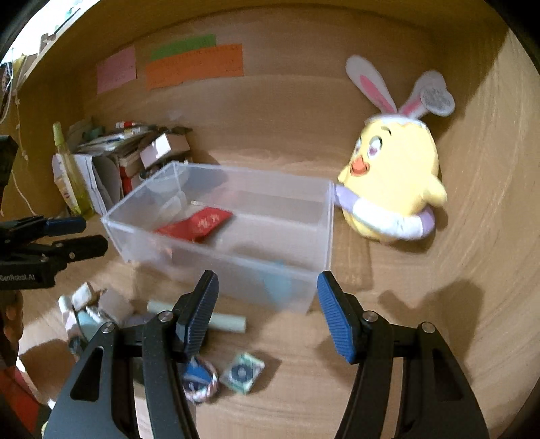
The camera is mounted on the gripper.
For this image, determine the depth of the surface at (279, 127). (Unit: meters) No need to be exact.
0.34
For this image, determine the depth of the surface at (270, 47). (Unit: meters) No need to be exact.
0.25
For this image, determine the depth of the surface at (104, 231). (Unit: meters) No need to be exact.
0.30
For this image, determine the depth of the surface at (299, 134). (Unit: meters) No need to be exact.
0.34
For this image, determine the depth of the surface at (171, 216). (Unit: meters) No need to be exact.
0.32
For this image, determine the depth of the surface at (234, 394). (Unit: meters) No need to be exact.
0.13
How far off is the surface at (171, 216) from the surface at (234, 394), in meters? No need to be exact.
0.28
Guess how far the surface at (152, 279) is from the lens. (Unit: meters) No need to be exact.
0.23
